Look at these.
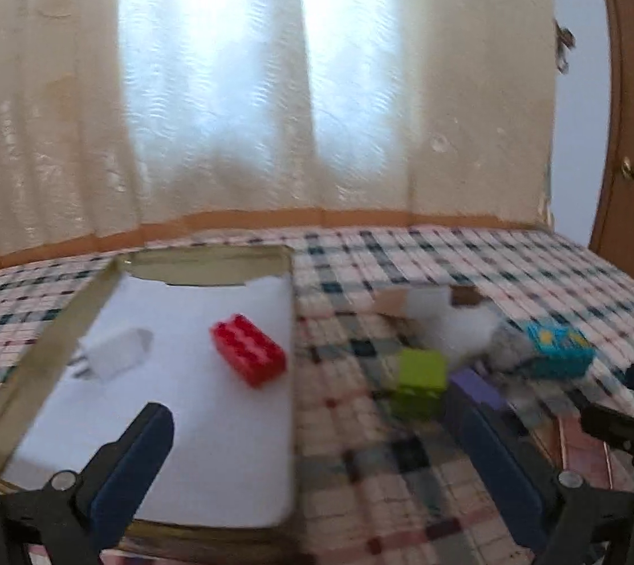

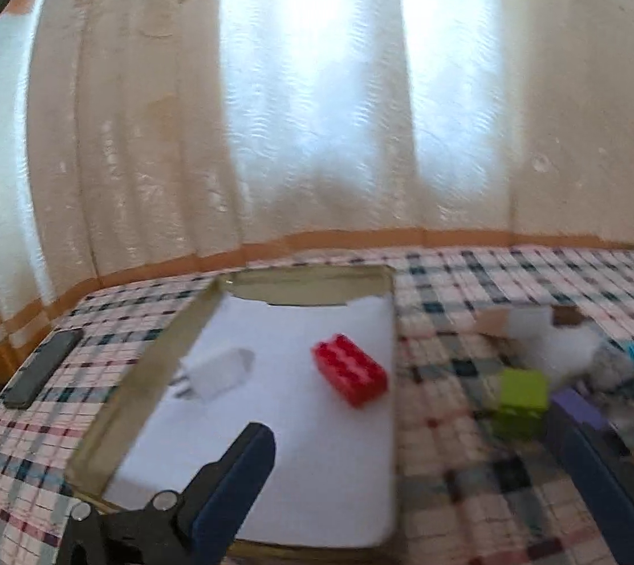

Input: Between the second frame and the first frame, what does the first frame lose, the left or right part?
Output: Left.
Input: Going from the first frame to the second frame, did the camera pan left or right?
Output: Left.
